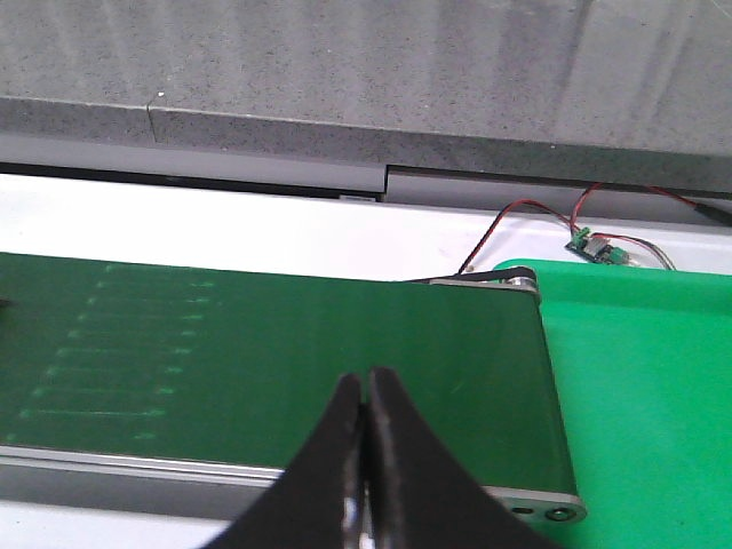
Please tell me the depth of point (x=418, y=434) as seen from the camera. [inches] Leave out the unit. Answer: 3.4
Tell me how far into the scene point (x=58, y=273) sits, measured from the camera. [inches] Leave out the unit. Answer: 15.7
What margin of depth does point (x=251, y=86) have over point (x=329, y=395), in inches? Leave out the unit. Answer: 9.3
Is it the case that point (x=23, y=117) is closer to the camera than point (x=181, y=331)? Return a boolean. Answer: false
